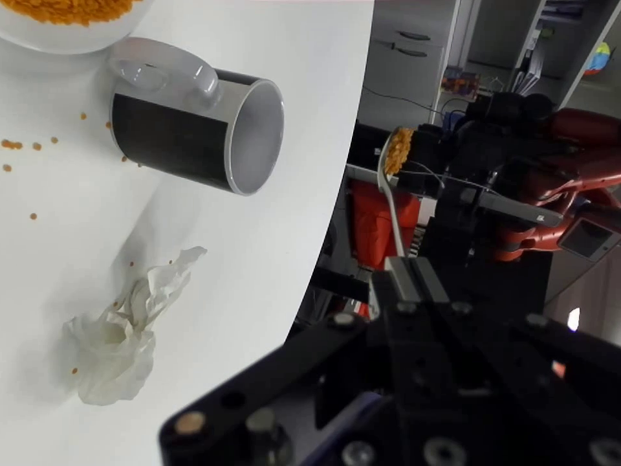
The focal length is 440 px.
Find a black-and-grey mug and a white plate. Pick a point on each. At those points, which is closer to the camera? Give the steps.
Black-and-grey mug: at (196, 112), depth ≈ 29.4 cm
White plate: at (66, 39), depth ≈ 25.2 cm
Depths: 25.2 < 29.4
Answer: white plate
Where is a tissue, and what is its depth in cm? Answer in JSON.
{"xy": [112, 338], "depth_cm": 36.7}
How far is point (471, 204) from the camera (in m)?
2.015
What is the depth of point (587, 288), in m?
4.083
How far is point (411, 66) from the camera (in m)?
2.508
